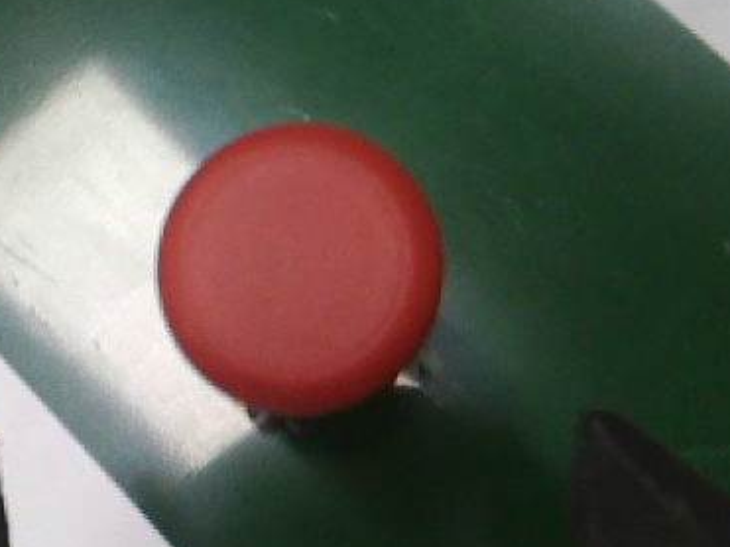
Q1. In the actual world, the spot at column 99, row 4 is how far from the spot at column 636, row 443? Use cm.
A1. It's about 16 centimeters.

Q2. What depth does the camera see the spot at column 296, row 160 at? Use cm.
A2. Looks like 12 centimeters.

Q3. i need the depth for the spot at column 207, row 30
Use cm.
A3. I'd say 21 centimeters.

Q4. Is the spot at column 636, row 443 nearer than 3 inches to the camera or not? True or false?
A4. False

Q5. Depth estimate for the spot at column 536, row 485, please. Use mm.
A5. About 193 millimeters from the camera.

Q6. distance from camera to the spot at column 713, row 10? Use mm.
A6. 283 millimeters.

